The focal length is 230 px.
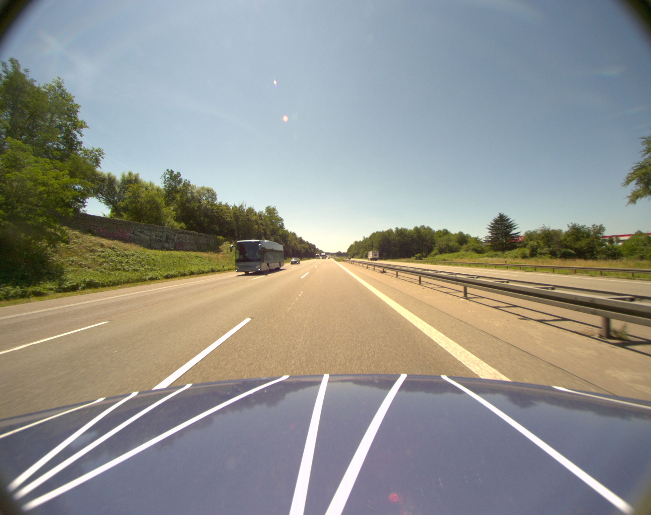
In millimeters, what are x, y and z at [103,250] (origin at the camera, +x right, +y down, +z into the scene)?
(-18946, -810, 19383)

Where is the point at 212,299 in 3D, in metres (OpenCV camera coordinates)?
(-4.83, 1.66, 9.69)

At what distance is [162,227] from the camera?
97.3 ft

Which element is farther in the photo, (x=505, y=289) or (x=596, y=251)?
(x=596, y=251)

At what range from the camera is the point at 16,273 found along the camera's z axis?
1244 centimetres

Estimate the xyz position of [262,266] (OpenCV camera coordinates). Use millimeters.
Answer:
(-6344, 682, 22474)

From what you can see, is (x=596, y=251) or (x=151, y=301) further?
(x=596, y=251)

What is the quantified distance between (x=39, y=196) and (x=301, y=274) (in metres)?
17.0

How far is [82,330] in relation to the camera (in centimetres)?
578

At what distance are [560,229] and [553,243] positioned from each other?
18.9 m

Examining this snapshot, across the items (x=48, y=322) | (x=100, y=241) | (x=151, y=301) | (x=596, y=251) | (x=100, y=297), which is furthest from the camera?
(x=596, y=251)

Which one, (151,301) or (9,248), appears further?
(9,248)

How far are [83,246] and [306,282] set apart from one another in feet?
60.7

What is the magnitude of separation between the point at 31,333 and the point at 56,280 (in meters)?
11.1

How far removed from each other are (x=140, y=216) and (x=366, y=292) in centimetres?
3555

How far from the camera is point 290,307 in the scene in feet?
25.1

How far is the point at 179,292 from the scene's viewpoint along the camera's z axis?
1207 cm

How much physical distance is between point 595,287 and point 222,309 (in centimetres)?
1778

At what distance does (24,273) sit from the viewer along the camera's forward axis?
12.8 meters

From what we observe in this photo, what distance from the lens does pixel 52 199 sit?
15.8m

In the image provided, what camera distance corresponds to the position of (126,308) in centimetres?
835

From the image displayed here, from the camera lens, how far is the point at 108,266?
17475 mm

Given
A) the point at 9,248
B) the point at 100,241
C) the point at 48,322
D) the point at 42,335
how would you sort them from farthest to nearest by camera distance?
the point at 100,241 > the point at 9,248 > the point at 48,322 > the point at 42,335
